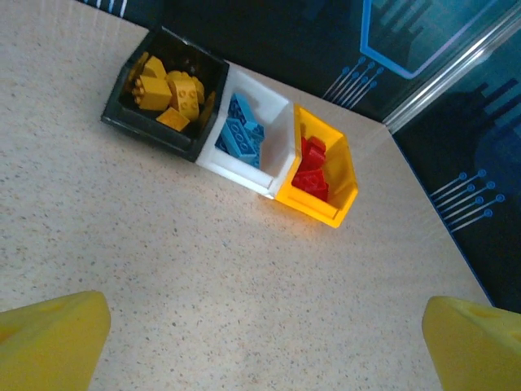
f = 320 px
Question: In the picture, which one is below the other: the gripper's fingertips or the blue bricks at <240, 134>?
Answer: The gripper's fingertips appear below the blue bricks at <240, 134> in the picture.

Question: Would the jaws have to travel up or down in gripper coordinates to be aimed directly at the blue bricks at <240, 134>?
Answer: The gripper should go down.

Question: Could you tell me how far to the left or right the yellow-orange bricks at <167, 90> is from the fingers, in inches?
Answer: My estimate is 5.5 in to the left.

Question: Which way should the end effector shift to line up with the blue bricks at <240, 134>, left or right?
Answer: That's left.

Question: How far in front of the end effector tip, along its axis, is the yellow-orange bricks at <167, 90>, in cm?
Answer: Approximately 39.1 cm.

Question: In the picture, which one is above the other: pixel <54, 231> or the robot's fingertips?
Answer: In the picture, pixel <54, 231> is above the robot's fingertips.

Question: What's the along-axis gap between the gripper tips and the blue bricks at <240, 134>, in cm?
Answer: The blue bricks at <240, 134> is 37.8 cm ahead.

